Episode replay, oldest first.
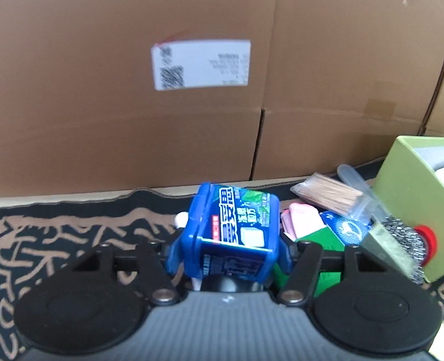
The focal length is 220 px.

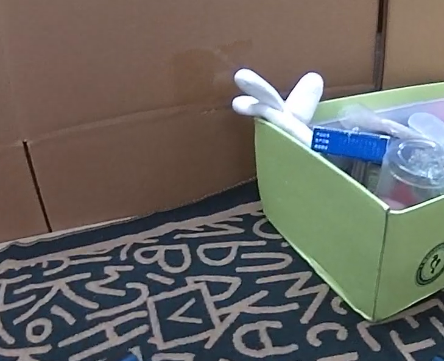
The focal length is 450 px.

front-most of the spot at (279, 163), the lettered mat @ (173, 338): The lettered mat @ (173, 338)
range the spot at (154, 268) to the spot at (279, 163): 0.123 meters
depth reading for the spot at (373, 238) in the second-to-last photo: 0.153 meters
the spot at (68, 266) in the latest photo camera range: 0.351 meters
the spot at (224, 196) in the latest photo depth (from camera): 0.422 meters
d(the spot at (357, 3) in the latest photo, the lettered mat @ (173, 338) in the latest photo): 0.324 meters
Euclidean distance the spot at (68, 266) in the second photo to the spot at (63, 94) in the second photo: 0.140 meters
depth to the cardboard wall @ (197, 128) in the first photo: 0.203 meters
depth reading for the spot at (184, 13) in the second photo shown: 0.358 meters
